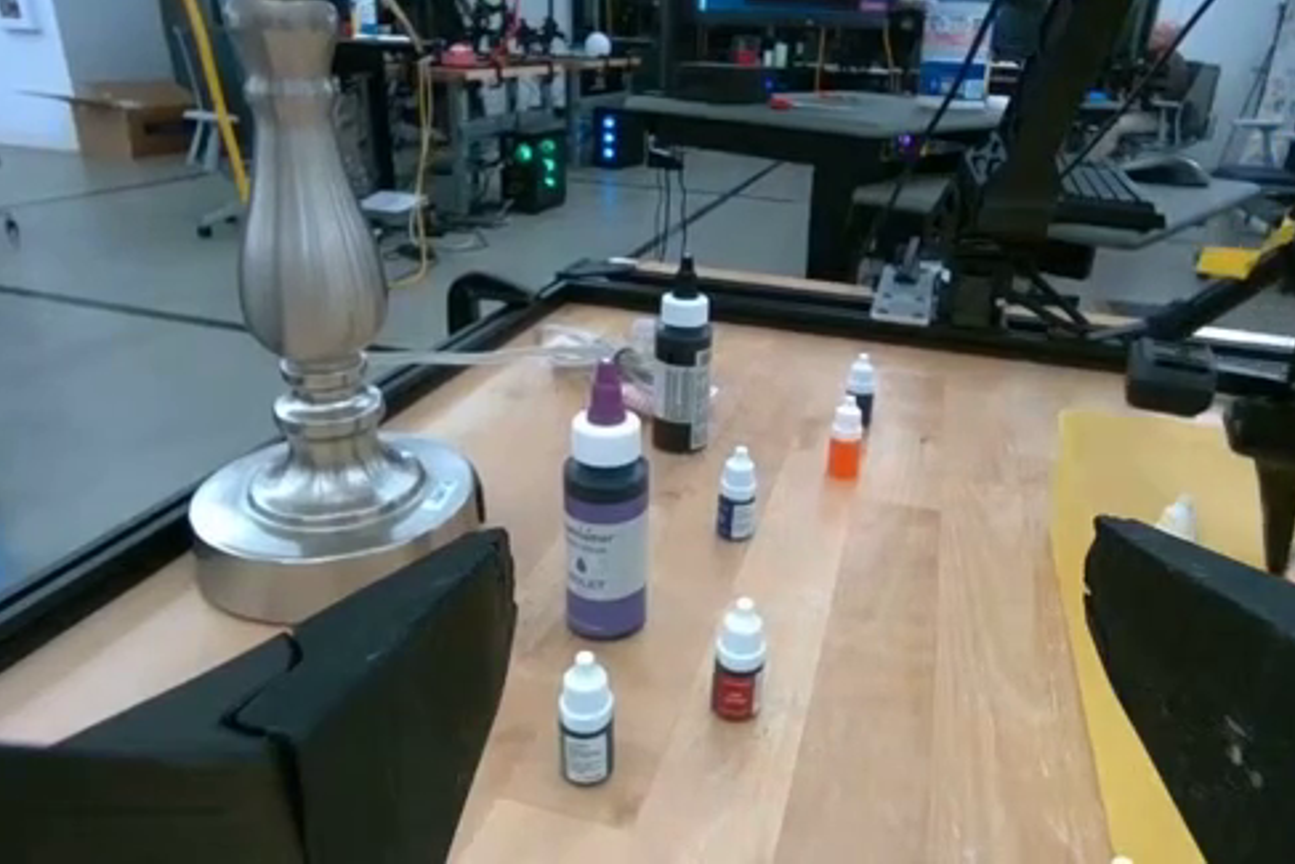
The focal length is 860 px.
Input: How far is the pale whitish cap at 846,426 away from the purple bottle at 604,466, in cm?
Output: 21 cm
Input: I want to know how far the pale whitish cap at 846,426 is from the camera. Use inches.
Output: 20 in
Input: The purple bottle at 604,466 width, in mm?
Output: 32 mm
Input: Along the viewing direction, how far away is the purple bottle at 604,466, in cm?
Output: 33 cm
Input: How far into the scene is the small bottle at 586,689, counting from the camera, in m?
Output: 0.28 m
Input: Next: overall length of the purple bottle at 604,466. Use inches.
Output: 5 in
